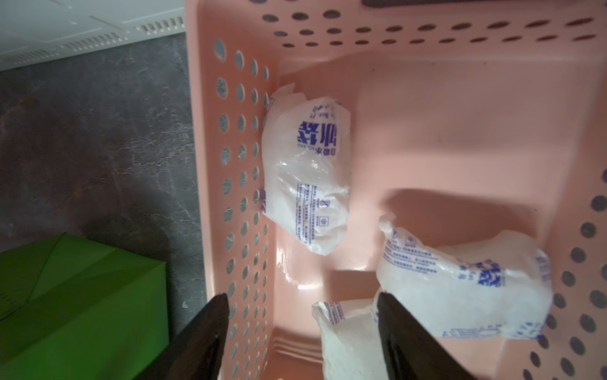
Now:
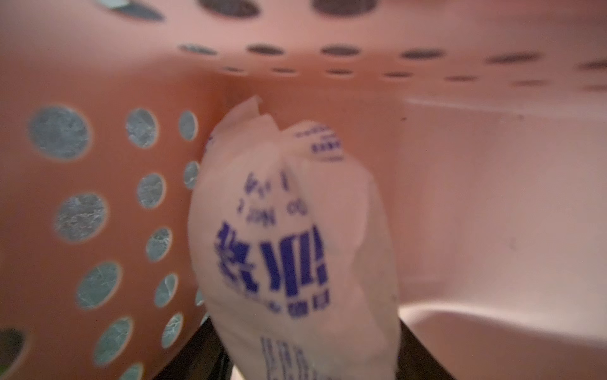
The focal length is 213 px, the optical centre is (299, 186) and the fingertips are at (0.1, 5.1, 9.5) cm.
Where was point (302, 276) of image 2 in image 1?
[330, 139]
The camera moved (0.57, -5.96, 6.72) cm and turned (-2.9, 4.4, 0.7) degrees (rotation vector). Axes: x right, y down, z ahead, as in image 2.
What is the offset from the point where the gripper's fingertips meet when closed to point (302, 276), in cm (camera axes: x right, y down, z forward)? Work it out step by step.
In image 1: (330, 139)
Lens distortion: small, but non-square pixels can throw off triangulation
Estimated depth ≈ 5.6 cm
Right of the camera ≈ 0.1 cm
Down from the camera ≈ 2.2 cm
From the fingertips = (right, down, depth) - fingertips = (0.1, 2.2, 5.6) - (0.1, 5.1, 9.5) = (0.0, -2.9, -3.9) cm
Between the fingers? no
